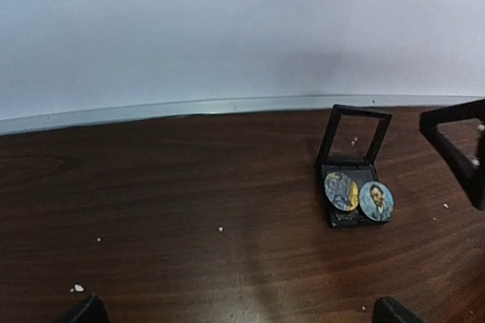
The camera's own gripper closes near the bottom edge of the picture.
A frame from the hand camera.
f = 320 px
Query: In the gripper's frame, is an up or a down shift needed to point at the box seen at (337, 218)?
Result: down
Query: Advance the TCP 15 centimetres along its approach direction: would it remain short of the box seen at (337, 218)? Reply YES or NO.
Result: YES
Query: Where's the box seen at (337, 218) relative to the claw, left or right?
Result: right
